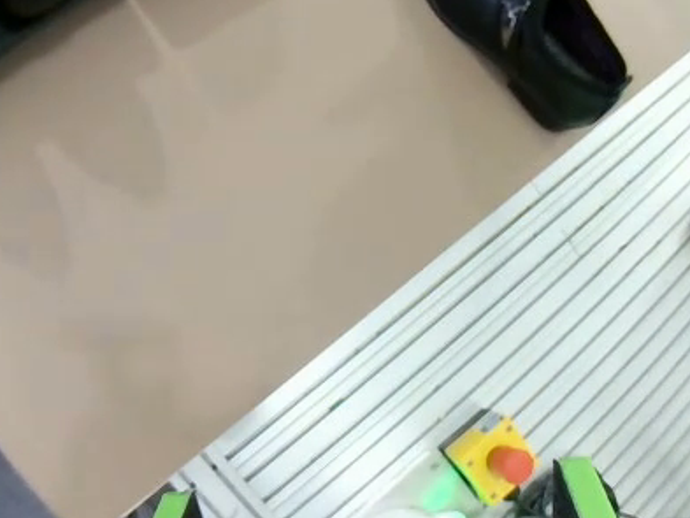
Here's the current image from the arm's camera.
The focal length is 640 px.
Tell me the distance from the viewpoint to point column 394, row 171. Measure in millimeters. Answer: That's 546 mm.
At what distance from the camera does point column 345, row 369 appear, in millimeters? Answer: Point column 345, row 369 sits about 665 mm away.
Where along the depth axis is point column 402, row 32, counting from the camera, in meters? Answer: Its depth is about 0.558 m.
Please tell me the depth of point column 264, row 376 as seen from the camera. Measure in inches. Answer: 19.9 in.
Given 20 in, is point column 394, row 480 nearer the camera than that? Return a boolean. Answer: False
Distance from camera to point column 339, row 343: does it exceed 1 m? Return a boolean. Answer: False
